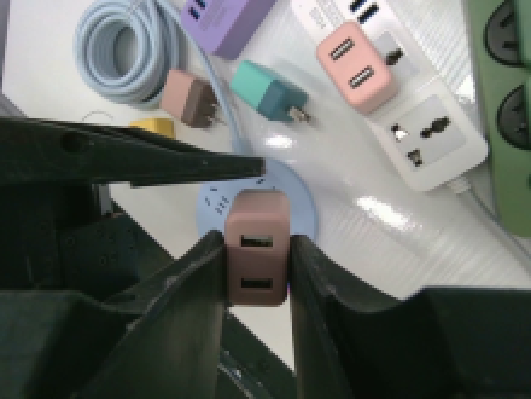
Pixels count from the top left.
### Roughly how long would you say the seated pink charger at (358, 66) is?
The true length of the seated pink charger at (358, 66), not its pixel size, is 48 millimetres.

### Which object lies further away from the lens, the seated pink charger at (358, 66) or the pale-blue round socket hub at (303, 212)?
Ranking the seated pink charger at (358, 66) and the pale-blue round socket hub at (303, 212) by depth, the farther comes out as the pale-blue round socket hub.

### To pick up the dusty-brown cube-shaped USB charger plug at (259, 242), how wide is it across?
Edge to edge, the dusty-brown cube-shaped USB charger plug at (259, 242) spans 25 millimetres.

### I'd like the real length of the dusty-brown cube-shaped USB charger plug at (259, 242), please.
At its longest, the dusty-brown cube-shaped USB charger plug at (259, 242) measures roughly 49 millimetres.

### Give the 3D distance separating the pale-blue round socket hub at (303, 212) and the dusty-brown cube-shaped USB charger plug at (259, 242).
From the pale-blue round socket hub at (303, 212) to the dusty-brown cube-shaped USB charger plug at (259, 242) it is 127 millimetres.

